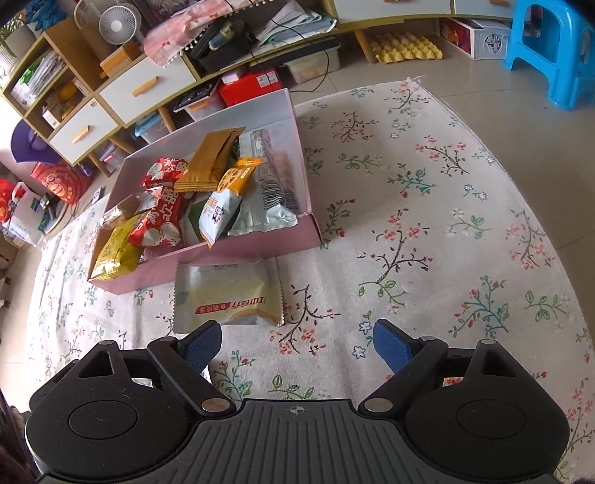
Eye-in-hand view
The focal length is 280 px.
[request] Find which of pixel 276,434 and the floral cloth at pixel 427,223 lies farther from the camera.
[reply] the floral cloth at pixel 427,223
[request] Compared with pixel 319,161, is the pink box at pixel 238,253 closer to the camera? Write 1 for yes and 0 for no.
[reply] 1
[request] Does the pale yellow snack bag at pixel 228,295 fall at a range of less than 50 cm from the camera? Write 1 for yes and 0 for no.
[reply] 1
[request] How far is pixel 94,75 from where the picture was taken?
[reply] 68.5 cm
[request] Find the depth of pixel 118,217.
[reply] 24.8 cm
[request] Looking at this photo, what's the depth of pixel 101,208?
[reply] 36.8 cm
[request] How far is pixel 531,323 from where the picture was taken?
[reply] 14.3 cm
[request] How far do you reckon the pale yellow snack bag at pixel 228,295 is from the pink box at pixel 238,253?
[reply] 3.5 cm
